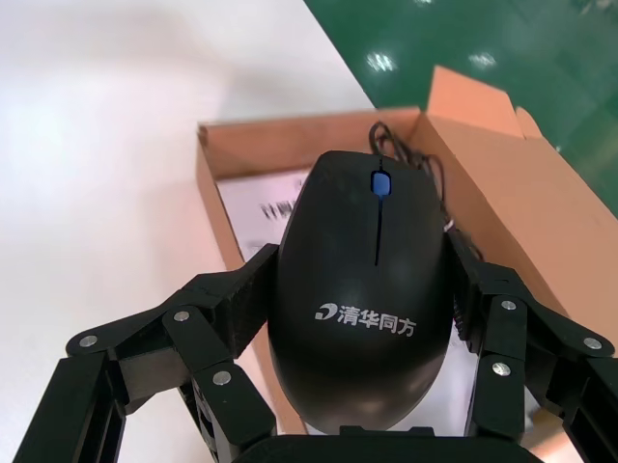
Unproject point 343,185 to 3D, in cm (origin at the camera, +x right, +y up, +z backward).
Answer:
(1.2, 1.6, -14.3)

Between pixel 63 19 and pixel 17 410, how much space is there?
0.320 m

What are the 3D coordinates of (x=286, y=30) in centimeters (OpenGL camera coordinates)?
(-2.4, 22.2, -46.8)

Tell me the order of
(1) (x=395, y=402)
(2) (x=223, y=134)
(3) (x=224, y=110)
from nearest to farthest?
(1) (x=395, y=402) → (2) (x=223, y=134) → (3) (x=224, y=110)

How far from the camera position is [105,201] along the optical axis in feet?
0.951

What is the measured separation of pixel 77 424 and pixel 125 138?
0.282m

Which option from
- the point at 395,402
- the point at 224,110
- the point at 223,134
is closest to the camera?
the point at 395,402

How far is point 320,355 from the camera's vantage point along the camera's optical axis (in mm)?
119

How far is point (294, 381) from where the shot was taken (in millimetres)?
126

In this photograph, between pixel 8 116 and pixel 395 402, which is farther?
pixel 8 116

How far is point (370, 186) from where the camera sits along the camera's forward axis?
14.2cm

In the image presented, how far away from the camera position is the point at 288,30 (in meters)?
0.470

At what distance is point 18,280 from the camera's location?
0.811 ft

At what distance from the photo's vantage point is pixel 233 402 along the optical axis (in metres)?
0.081

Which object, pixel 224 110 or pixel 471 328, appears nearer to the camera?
pixel 471 328

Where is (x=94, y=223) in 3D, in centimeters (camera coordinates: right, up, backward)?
(-13.6, 0.5, -27.9)

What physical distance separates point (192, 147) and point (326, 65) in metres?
0.196

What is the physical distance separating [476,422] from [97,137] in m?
0.321

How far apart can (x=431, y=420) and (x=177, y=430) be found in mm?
153

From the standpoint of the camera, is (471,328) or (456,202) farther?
(456,202)

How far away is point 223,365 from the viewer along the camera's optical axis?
9.1 centimetres

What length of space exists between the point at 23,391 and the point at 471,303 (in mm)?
221

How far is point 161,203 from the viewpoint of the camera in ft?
0.988
